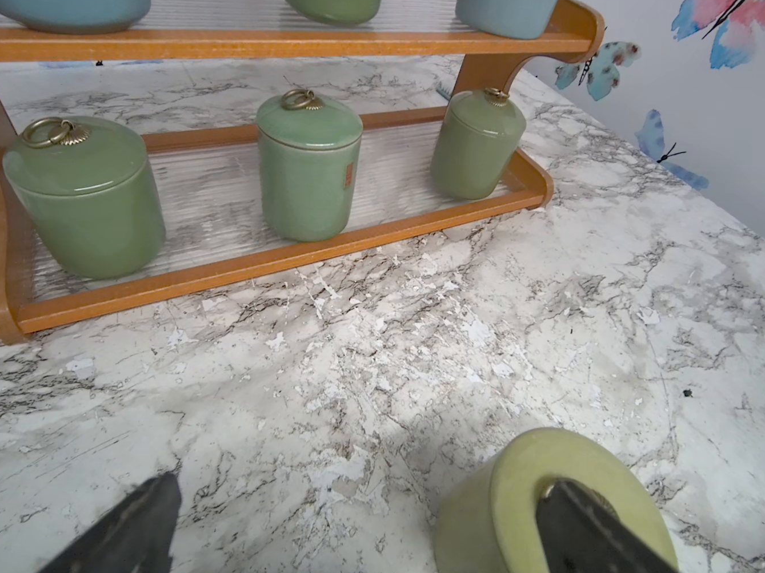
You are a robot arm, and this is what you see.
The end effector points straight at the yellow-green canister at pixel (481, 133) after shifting 115 mm to the right and 39 mm up.
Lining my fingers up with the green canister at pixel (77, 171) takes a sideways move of 158 mm to the left.
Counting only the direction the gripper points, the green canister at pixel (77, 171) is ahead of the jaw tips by 159 mm.
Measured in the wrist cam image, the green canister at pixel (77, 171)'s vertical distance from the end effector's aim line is 39 mm up.
